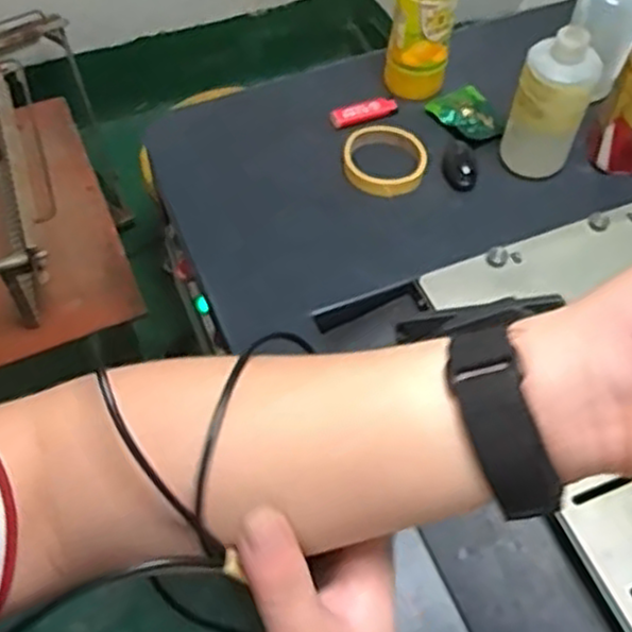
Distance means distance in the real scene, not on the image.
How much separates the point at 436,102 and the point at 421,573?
21.64 inches

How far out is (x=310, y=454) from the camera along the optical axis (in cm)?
28.1

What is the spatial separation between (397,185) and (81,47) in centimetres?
142.4

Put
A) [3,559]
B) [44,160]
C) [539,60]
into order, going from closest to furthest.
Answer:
1. [3,559]
2. [539,60]
3. [44,160]

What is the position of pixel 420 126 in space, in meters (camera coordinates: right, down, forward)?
(0.122, -0.222, 0.899)

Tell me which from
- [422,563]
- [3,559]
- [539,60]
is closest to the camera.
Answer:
[3,559]

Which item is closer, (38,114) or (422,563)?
(422,563)

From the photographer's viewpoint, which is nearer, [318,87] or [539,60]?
[539,60]

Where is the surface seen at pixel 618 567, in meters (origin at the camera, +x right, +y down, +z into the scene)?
(0.239, 0.199, 0.624)

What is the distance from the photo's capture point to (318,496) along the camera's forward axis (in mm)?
281

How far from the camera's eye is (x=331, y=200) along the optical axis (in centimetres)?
92.5

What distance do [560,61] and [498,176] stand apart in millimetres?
155

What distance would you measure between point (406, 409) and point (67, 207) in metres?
1.10

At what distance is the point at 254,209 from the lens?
0.94m

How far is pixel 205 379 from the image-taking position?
30.1 cm

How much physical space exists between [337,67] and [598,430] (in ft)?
2.57

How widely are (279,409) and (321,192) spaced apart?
0.67m

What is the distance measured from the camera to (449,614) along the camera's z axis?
0.62 metres

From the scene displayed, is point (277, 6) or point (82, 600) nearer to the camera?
point (82, 600)

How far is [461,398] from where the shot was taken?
0.27 meters

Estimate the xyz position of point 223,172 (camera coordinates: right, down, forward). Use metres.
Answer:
(-0.115, -0.178, 0.946)

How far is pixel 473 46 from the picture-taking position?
3.363 ft

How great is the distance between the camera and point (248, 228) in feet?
3.07
